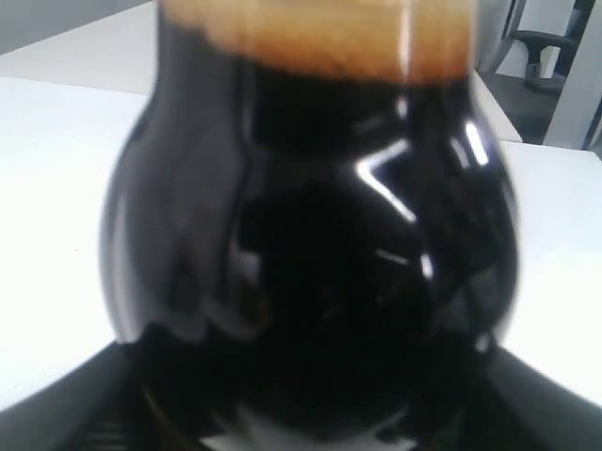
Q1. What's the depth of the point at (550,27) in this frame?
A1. 1.725 m

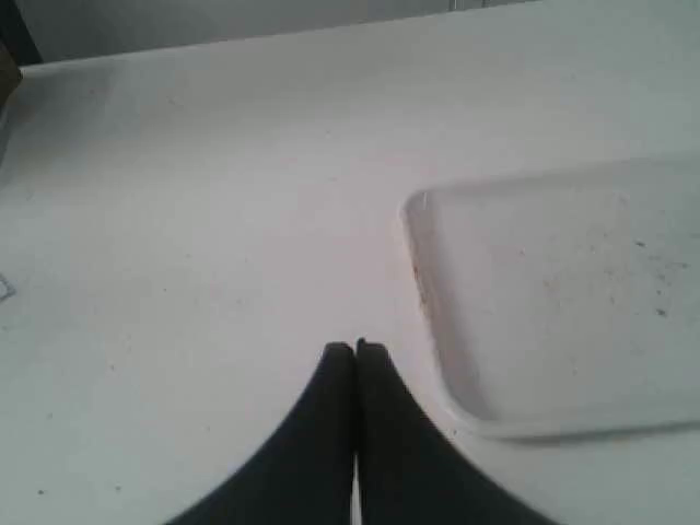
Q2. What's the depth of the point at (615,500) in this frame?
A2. 0.225 m

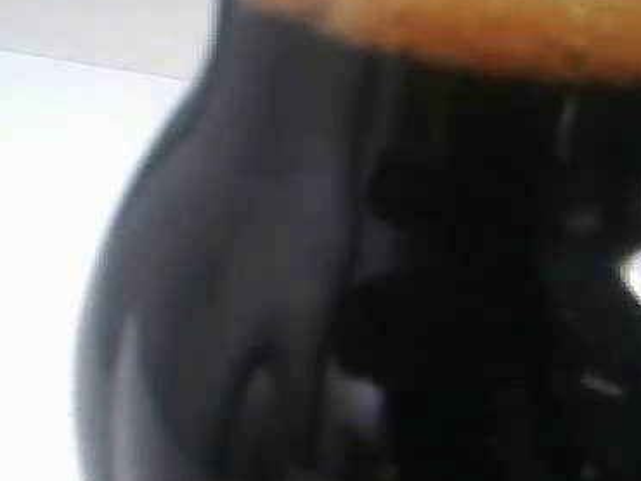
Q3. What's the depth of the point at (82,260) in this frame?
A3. 0.363 m

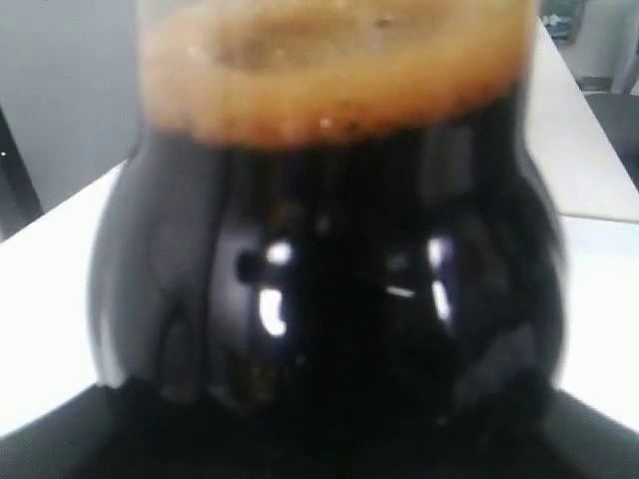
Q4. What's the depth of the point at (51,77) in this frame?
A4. 1.010 m

